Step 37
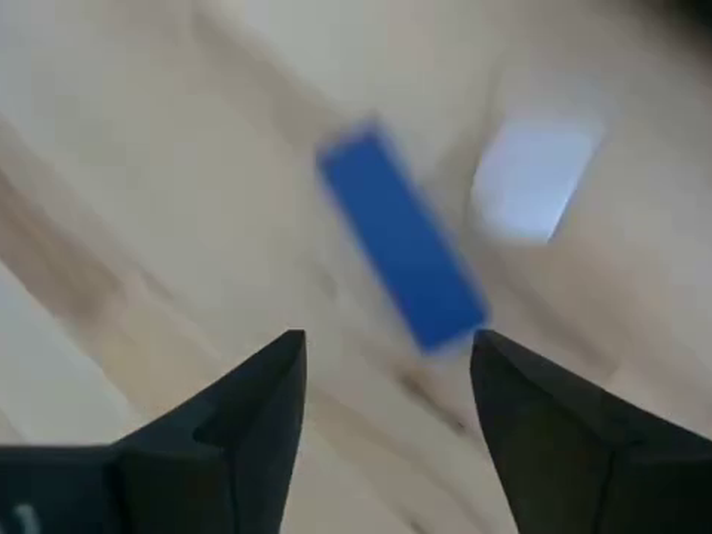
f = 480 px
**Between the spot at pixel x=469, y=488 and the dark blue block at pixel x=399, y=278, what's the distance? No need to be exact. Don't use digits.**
seventy-three millimetres

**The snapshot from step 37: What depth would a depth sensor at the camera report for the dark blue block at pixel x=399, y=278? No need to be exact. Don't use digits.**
one hundred fifty-five millimetres

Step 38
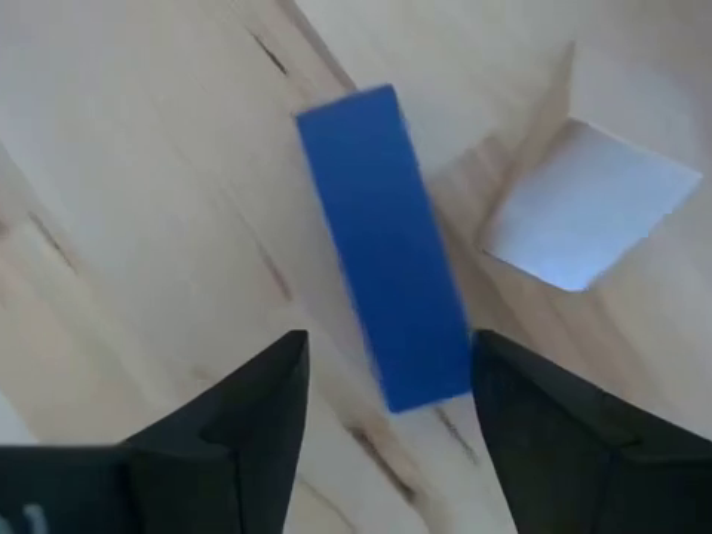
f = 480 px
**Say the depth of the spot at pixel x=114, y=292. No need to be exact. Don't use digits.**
one hundred thirty millimetres

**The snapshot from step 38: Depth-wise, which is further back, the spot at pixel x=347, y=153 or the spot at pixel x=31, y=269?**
the spot at pixel x=31, y=269

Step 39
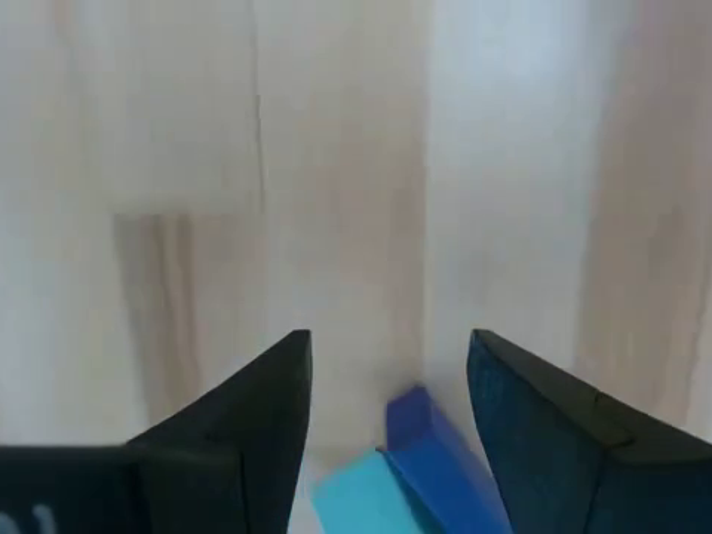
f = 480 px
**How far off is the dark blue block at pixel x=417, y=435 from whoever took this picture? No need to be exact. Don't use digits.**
one hundred fifty-four millimetres

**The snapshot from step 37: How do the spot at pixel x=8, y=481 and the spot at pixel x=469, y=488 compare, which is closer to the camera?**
the spot at pixel x=8, y=481

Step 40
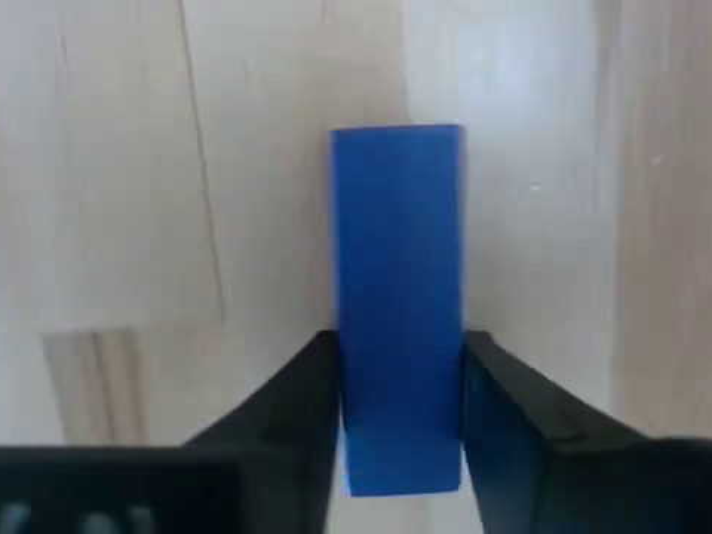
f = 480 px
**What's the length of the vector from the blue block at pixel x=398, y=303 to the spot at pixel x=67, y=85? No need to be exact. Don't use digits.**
eighty-one millimetres

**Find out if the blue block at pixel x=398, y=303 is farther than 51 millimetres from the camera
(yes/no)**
yes

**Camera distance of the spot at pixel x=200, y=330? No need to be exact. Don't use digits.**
one hundred six millimetres

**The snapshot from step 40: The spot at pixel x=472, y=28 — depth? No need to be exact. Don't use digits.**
ninety-three millimetres

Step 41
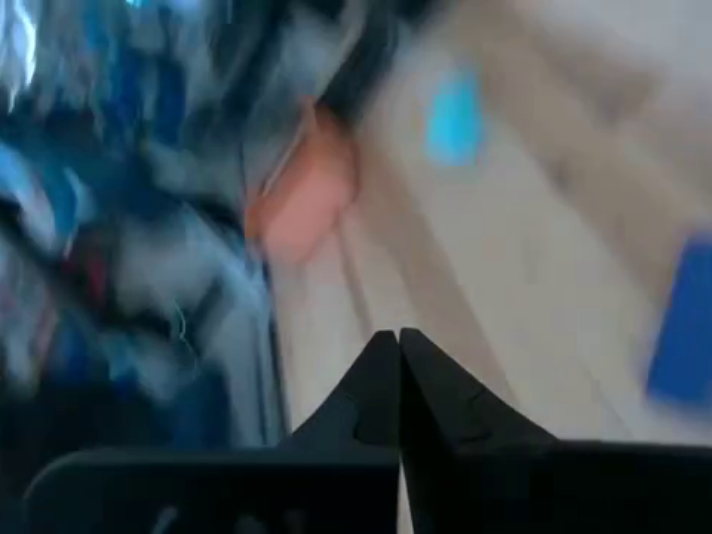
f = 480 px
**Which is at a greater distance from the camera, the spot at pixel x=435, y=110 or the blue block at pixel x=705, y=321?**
the spot at pixel x=435, y=110

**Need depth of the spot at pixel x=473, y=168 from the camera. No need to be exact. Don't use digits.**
three hundred thirty-seven millimetres

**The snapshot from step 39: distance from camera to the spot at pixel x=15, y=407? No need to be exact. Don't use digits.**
one hundred fifty-three millimetres

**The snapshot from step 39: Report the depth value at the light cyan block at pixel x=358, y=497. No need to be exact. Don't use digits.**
one hundred fifty-six millimetres

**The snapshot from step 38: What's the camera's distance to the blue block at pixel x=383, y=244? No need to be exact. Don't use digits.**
one hundred seven millimetres

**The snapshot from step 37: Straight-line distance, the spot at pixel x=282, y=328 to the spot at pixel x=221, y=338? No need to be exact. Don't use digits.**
twenty-three millimetres

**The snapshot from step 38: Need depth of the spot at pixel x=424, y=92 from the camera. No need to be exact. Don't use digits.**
one hundred twenty-two millimetres

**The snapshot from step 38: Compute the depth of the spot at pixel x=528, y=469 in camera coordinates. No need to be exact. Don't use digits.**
seventy-eight millimetres

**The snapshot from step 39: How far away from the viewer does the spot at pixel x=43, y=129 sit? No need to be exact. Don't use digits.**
one hundred thirty millimetres

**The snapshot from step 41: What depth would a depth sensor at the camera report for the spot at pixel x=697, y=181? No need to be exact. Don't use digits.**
two hundred twenty-one millimetres

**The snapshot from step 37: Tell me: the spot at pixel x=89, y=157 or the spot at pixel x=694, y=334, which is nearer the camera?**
the spot at pixel x=694, y=334

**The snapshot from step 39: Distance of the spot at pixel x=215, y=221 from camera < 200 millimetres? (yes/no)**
yes

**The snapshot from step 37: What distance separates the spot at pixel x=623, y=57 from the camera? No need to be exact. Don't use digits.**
one hundred fifty-three millimetres

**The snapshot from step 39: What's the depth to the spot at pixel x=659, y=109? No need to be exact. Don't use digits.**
one hundred twenty-eight millimetres

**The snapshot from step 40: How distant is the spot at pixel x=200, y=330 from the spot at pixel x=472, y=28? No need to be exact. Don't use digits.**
eighty-four millimetres

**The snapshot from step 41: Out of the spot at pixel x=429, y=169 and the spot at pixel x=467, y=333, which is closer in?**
the spot at pixel x=467, y=333

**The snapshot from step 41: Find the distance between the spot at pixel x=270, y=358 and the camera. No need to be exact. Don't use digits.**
four hundred seventy-eight millimetres

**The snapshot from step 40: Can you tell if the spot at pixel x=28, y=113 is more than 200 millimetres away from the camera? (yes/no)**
no

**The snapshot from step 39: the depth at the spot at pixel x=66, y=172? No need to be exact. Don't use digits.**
one hundred thirty-three millimetres

